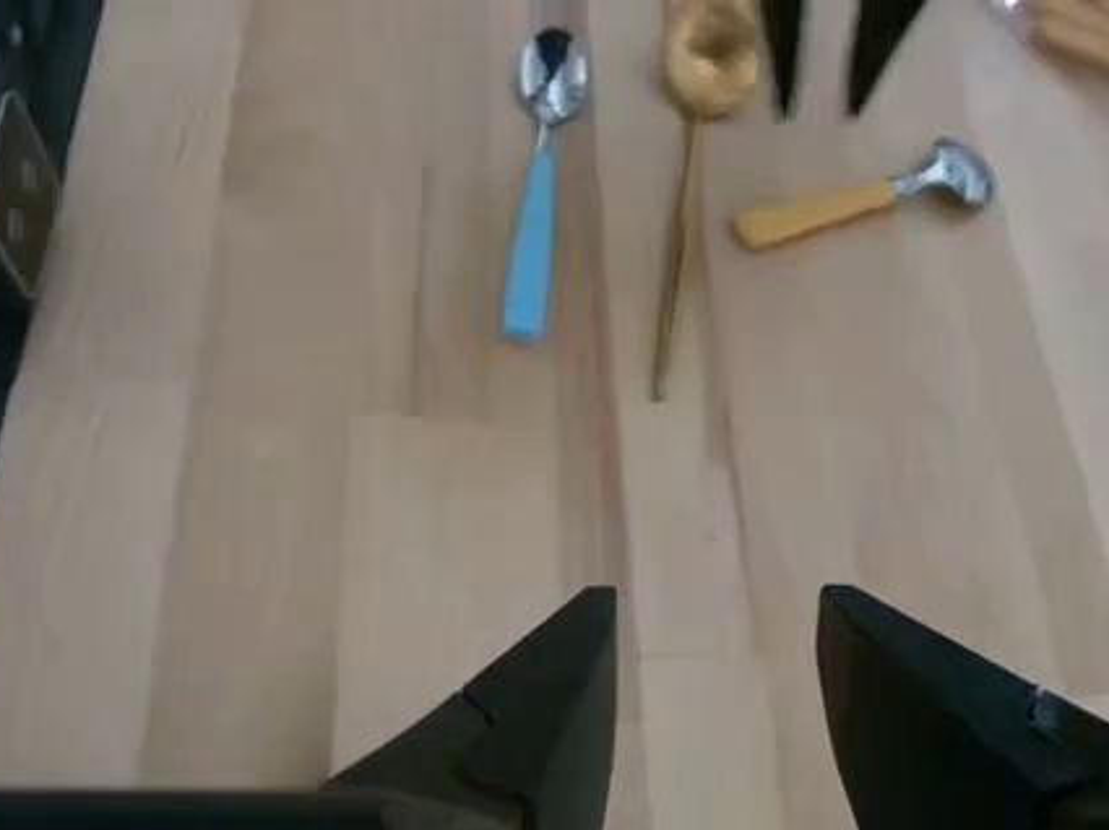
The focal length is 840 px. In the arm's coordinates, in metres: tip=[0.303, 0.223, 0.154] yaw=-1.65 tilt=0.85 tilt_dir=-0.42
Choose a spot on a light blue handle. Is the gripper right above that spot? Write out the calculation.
Light blue handle: at (534, 232)
Spot straight below the gripper: (486, 747)
Error right in the picture ≈ 0.004 m
Error up in the picture ≈ 0.188 m
Picture right, in the arm's axes = (cos(yaw), sin(yaw)) = (cos(-1.65), sin(-1.65)) = (-0.079, -0.997)
Picture up, in the arm's axes = (-sin(yaw), cos(yaw)) = (0.997, -0.079)
Move = error right × picture right + error up × picture up = 0.004 × (-0.079, -0.997) + 0.188 × (0.997, -0.079) = (0.187, -0.019) m
Goal = tip + move = (0.303, 0.223) + (0.187, -0.019) = (0.490, 0.204) m
Distance to move = √(0.187² + (-0.019)²) = 0.188 m
Lined up (within 0.02 m)? 0.188 ≥ 0.02, so no
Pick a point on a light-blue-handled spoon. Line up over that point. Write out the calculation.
Light-blue-handled spoon: at (553, 79)
Spot straight below the gripper: (486, 747)
Error right in the picture ≈ 0.007 m
Error up in the picture ≈ 0.270 m
Picture right, in the arm's axes = (cos(yaw), sin(yaw)) = (cos(-1.65), sin(-1.65)) = (-0.079, -0.997)
Picture up, in the arm's axes = (-sin(yaw), cos(yaw)) = (0.997, -0.079)
Move = error right × picture right + error up × picture up = 0.007 × (-0.079, -0.997) + 0.270 × (0.997, -0.079) = (0.269, -0.028) m
Goal = tip + move = (0.303, 0.223) + (0.269, -0.028) = (0.572, 0.195) m
Distance to move = √(0.269² + (-0.028)²) = 0.270 m
Lined up before the move (within 0.02 m)? 0.270 ≥ 0.02, so no
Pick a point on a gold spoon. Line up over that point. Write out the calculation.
Gold spoon: at (709, 37)
Spot straight below the gripper: (486, 747)
Error right in the picture ≈ 0.081 m
Error up in the picture ≈ 0.327 m
Picture right, in the arm's axes = (cos(yaw), sin(yaw)) = (cos(-1.65), sin(-1.65)) = (-0.079, -0.997)
Picture up, in the arm's axes = (-sin(yaw), cos(yaw)) = (0.997, -0.079)
Move = error right × picture right + error up × picture up = 0.081 × (-0.079, -0.997) + 0.327 × (0.997, -0.079) = (0.320, -0.107) m
Goal = tip + move = (0.303, 0.223) + (0.320, -0.107) = (0.623, 0.116) m
Distance to move = √(0.320² + (-0.107)²) = 0.337 m
Lined up before the move (within 0.02 m)? 0.337 ≥ 0.02, so no
